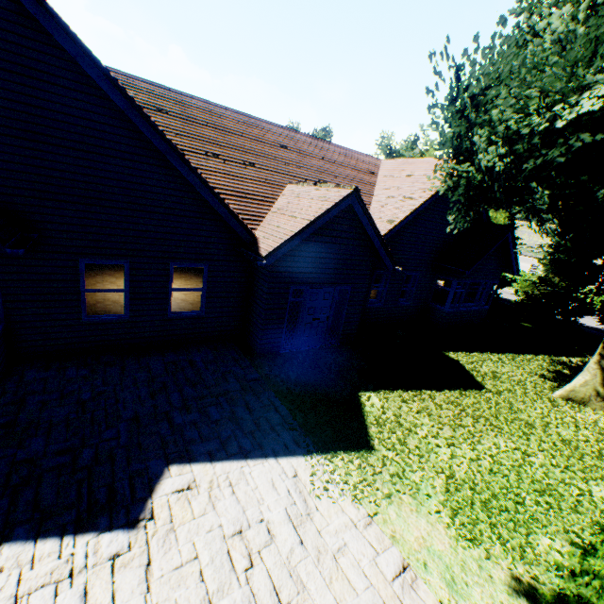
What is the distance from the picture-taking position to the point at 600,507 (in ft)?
19.6

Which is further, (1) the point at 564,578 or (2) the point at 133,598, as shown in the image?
(2) the point at 133,598

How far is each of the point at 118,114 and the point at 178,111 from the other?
15.3ft

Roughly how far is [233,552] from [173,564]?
0.77 meters

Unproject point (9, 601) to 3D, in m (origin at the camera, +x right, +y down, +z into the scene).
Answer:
(-3.22, 3.30, 3.33)

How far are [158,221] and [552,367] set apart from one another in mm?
15639

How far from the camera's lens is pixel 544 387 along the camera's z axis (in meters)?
10.7

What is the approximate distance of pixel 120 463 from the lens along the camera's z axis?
513 cm

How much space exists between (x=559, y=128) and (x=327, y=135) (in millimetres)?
71251

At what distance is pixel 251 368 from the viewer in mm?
8680

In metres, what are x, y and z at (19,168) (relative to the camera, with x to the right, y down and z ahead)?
(-5.73, -2.71, 6.12)

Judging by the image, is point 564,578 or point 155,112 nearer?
point 564,578

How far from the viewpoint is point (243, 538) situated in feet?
14.3

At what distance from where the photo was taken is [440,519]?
5.16 meters

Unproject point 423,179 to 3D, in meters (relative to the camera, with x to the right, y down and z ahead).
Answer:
(5.42, -5.46, 13.49)

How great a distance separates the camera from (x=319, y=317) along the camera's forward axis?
34.2ft

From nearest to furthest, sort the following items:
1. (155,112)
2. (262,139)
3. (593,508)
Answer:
(593,508) < (155,112) < (262,139)

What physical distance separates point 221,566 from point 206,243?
7.13 metres

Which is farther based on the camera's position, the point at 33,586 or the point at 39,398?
the point at 39,398

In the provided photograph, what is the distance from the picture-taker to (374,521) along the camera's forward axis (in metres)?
4.93

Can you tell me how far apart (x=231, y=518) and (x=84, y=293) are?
6.26 meters

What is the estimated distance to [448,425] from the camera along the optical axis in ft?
25.2

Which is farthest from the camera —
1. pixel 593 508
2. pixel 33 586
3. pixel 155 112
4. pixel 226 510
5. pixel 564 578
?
pixel 155 112
